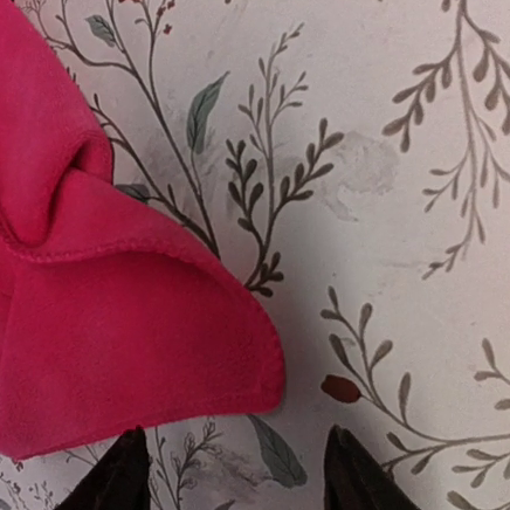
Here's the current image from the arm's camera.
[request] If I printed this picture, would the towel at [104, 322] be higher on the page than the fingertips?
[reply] yes
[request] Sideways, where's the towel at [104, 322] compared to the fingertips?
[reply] 4.7 cm to the left
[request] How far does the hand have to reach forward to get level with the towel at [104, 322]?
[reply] ~4.7 cm
